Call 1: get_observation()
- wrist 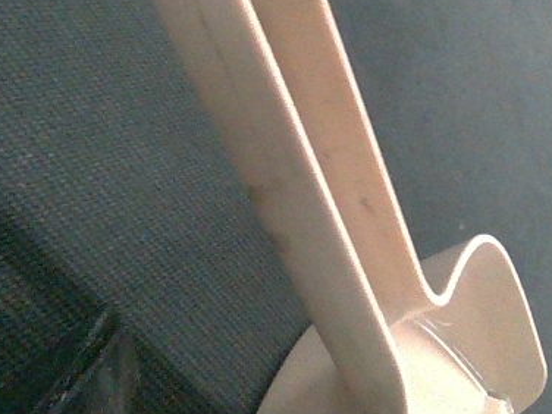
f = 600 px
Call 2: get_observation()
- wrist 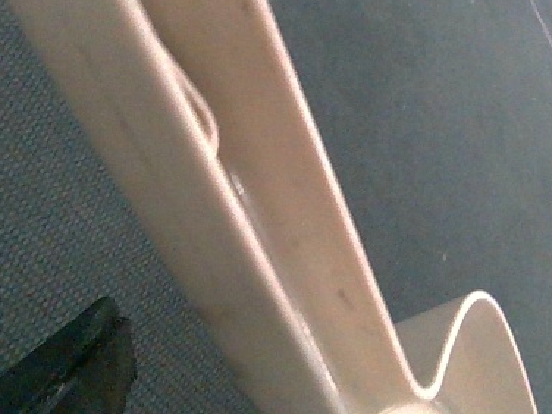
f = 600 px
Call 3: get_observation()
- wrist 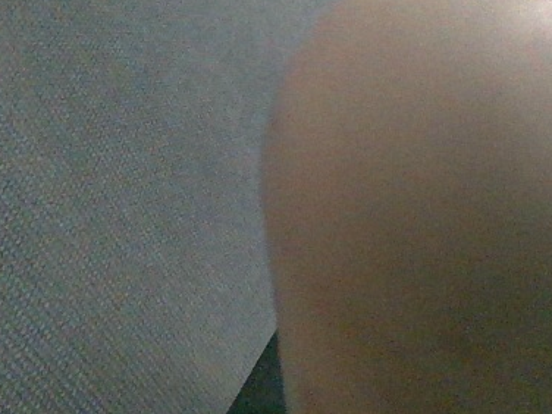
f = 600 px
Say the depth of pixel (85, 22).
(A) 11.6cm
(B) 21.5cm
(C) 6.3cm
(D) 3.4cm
(B) 21.5cm
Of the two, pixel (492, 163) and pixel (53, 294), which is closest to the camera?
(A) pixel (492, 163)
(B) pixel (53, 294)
(A) pixel (492, 163)
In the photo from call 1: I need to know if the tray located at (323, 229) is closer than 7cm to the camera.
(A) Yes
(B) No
(B) No
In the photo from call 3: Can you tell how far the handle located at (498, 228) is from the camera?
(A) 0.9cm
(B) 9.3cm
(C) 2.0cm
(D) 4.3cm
(D) 4.3cm
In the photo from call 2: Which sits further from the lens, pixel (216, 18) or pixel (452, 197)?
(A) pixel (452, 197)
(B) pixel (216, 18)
(A) pixel (452, 197)
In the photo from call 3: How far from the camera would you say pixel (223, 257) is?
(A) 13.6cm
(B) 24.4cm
(B) 24.4cm
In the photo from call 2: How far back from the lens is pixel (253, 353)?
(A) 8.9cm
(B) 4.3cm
(A) 8.9cm
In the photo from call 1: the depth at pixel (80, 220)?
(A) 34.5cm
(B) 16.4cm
(B) 16.4cm
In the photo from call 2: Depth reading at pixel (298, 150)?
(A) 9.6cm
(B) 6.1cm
(A) 9.6cm
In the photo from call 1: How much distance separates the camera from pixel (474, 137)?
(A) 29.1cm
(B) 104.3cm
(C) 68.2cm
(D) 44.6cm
(D) 44.6cm
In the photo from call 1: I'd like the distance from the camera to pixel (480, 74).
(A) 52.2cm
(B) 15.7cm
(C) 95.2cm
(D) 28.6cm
(A) 52.2cm
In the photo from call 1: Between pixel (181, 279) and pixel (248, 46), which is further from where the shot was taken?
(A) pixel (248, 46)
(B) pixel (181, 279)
(B) pixel (181, 279)
